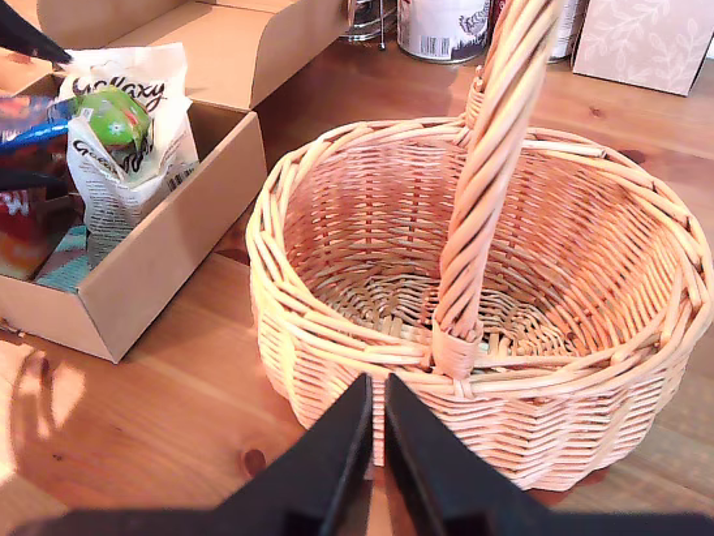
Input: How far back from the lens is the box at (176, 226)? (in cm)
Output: About 39.7 centimeters.
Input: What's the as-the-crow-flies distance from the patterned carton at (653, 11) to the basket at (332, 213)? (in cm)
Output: About 38.6 centimeters.
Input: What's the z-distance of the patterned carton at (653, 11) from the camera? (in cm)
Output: About 53.3 centimeters.
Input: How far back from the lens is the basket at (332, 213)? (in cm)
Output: About 36.2 centimeters.
